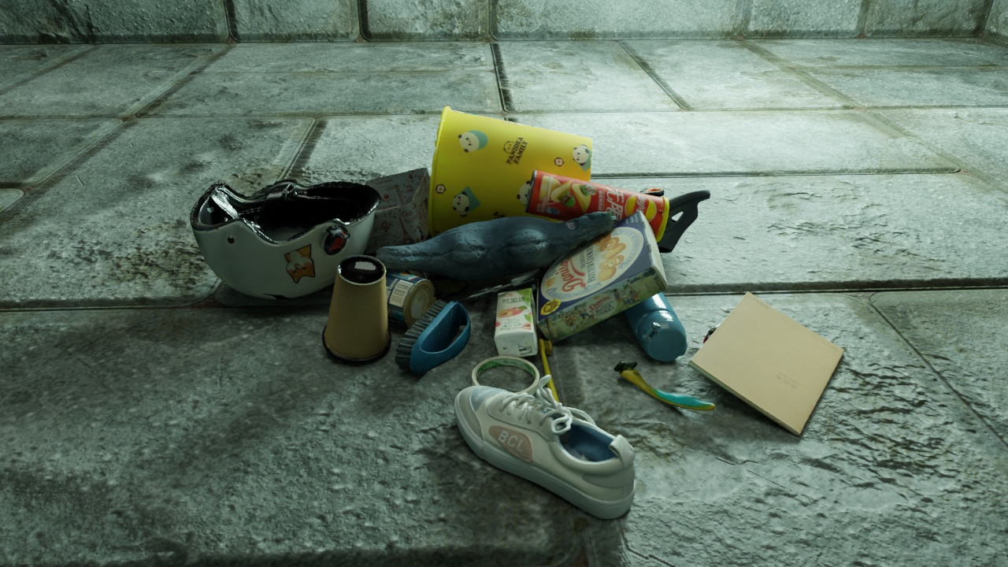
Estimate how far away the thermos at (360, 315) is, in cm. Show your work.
Edge pixels: (356, 255), (356, 362)
Physical span parallel to the image plane ≈ 14.0 cm
Span in pixels = 362 - 255 = 107 px
Focal length ≈ 720 px
Distance from the camera = focal length * physical span / span in pixels = 720 * 14.0 / 107 = 94.2 cm
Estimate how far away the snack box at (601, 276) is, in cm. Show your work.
Edge pixels: (536, 313), (659, 249)
Physical span parallel to the image plane ≈ 19.9 cm
Span in pixels = sqrt((659 - 536)^2 + (313 - 249)^2) = 139 px
Distance from the camera = focal length * physical span / span in pixels = 720 * 19.9 / 139 = 103.1 cm
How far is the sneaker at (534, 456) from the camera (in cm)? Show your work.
Edge pixels: (458, 393), (635, 481)
Physical span parallel to the image plane ≈ 21.4 cm
Span in pixels = sqrt((635 - 458)^2 + (481 - 393)^2) = 198 px
Distance from the camera = focal length * physical span / span in pixels = 720 * 21.4 / 198 = 77.8 cm
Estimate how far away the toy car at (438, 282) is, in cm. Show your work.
Edge pixels: (378, 249), (456, 294)
Physical span parallel to the image plane ≈ 14.2 cm
Span in pixels = sqrt((456 - 378)^2 + (294 - 249)^2) = 90 px
Distance from the camera = focal length * physical span / span in pixels = 720 * 14.2 / 90 = 113.6 cm
